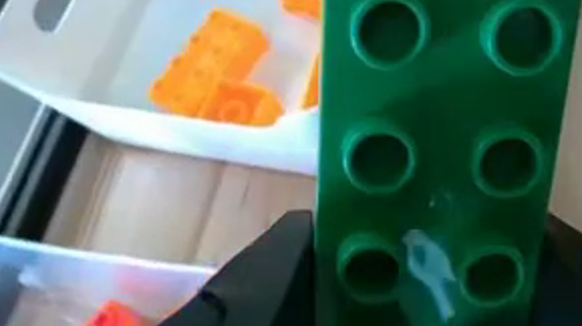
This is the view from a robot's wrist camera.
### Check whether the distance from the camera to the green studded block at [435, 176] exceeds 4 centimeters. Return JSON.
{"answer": true}

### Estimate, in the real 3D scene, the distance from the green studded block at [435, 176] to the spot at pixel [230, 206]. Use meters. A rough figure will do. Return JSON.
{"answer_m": 0.25}

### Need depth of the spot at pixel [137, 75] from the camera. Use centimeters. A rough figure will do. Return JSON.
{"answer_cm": 38}

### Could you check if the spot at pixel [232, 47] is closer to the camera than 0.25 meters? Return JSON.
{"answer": false}

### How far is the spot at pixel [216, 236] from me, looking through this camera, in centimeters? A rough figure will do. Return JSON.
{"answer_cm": 33}

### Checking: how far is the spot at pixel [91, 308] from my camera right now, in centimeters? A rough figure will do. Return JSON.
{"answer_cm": 33}

